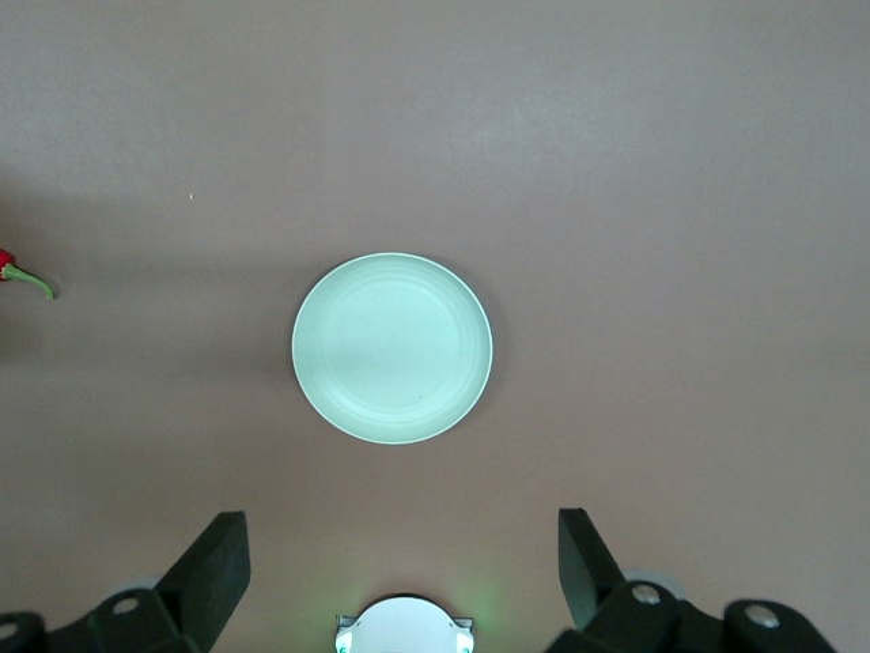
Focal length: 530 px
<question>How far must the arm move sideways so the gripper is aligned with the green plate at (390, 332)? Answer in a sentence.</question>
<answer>The lateral offset of the green plate at (390, 332) from the gripper fingertips is 3.9 cm left.</answer>
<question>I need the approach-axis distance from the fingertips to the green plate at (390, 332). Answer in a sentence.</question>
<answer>The forward distance from the fingertips along the gripper's axis to the green plate at (390, 332) is 44.1 cm.</answer>
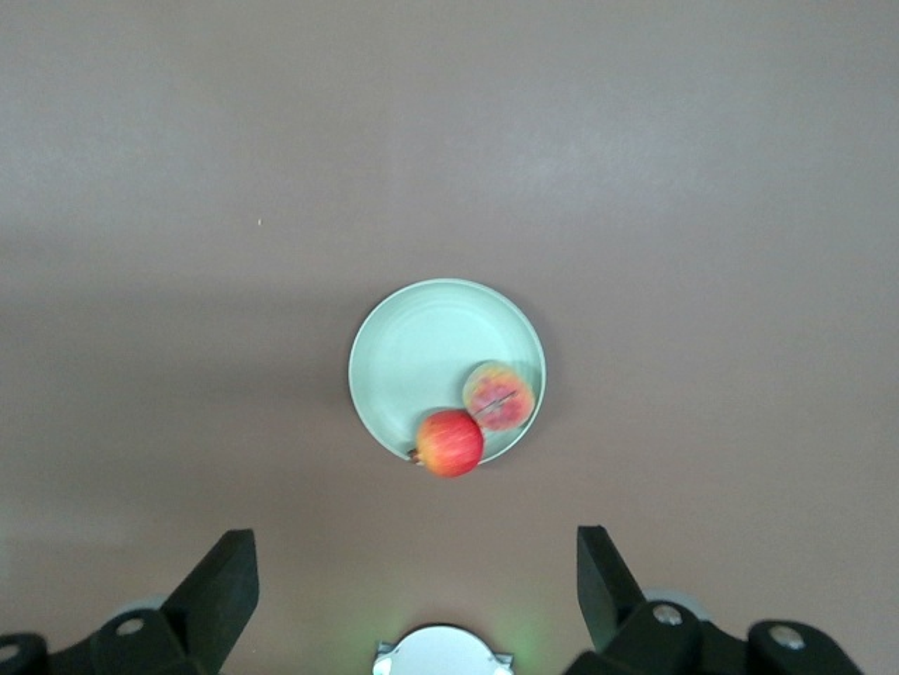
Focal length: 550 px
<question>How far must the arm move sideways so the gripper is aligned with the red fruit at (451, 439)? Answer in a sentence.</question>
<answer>The lateral offset of the red fruit at (451, 439) from the gripper fingertips is 1.3 cm right.</answer>
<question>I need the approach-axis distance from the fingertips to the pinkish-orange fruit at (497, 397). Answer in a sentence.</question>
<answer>The forward distance from the fingertips along the gripper's axis to the pinkish-orange fruit at (497, 397) is 42.2 cm.</answer>
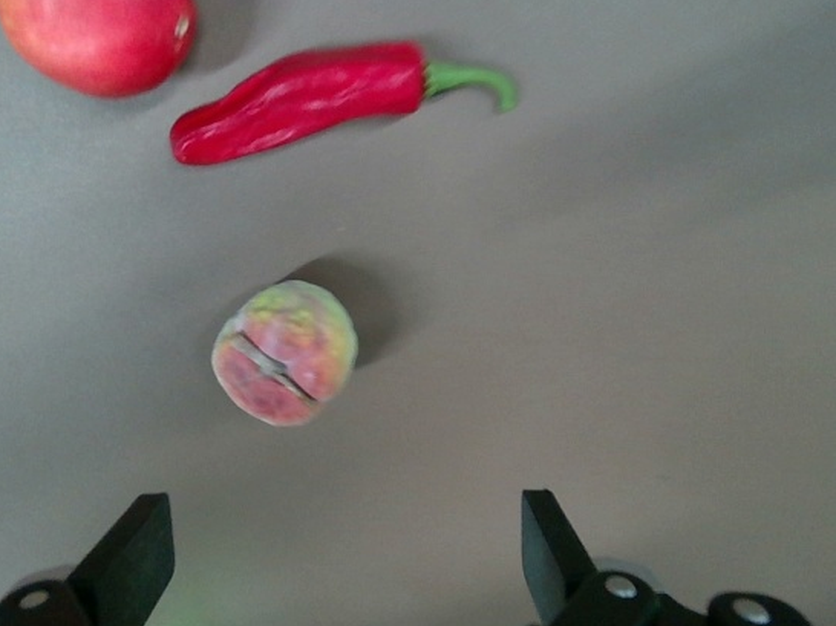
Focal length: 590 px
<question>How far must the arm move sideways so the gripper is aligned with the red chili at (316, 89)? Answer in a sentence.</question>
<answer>The lateral offset of the red chili at (316, 89) from the gripper fingertips is 1.9 cm left.</answer>
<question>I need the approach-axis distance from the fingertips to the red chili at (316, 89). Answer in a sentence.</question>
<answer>The forward distance from the fingertips along the gripper's axis to the red chili at (316, 89) is 11.5 cm.</answer>
